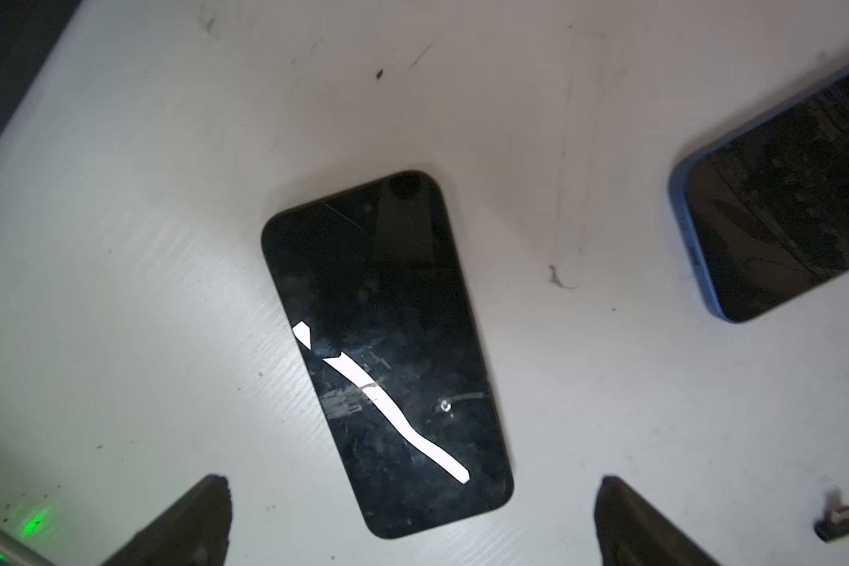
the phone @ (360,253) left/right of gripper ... Left
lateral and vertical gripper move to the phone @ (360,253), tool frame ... 2 centimetres to the left and 4 centimetres up
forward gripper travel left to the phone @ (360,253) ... 7 centimetres
